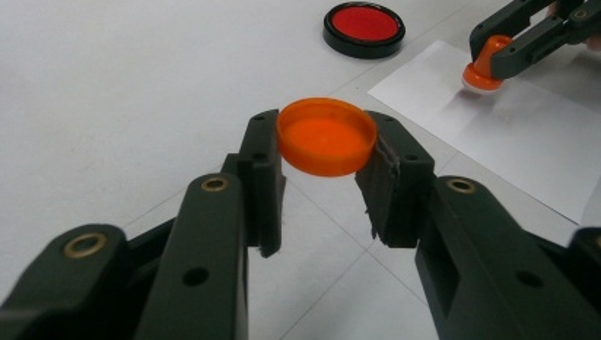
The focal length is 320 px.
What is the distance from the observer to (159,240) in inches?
2.99

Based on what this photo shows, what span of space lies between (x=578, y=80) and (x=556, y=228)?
157mm

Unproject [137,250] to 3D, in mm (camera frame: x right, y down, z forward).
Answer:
(-37, 18, 71)

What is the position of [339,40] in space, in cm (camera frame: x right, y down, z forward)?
(3.1, -10.4, 25.2)

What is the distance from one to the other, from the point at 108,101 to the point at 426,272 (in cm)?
22.1

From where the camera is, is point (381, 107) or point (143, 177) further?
point (381, 107)

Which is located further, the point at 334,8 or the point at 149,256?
the point at 334,8

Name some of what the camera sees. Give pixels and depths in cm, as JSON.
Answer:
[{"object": "stamp", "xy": [483, 62], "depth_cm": 20.9}, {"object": "orange cap", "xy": [326, 136], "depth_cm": 10.2}, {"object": "sheet", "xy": [517, 124], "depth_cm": 22.1}]

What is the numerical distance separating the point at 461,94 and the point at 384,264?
155 millimetres

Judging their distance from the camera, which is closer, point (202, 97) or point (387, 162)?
point (387, 162)

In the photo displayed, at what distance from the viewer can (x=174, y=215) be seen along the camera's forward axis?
0.545 ft

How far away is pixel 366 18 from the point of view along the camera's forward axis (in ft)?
0.89

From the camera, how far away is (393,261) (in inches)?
6.21

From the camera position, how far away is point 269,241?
0.293 feet

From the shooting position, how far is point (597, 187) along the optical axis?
0.19m

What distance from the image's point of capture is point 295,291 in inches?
5.77

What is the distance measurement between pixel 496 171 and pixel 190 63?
22.7 cm

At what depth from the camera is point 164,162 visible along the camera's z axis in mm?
185
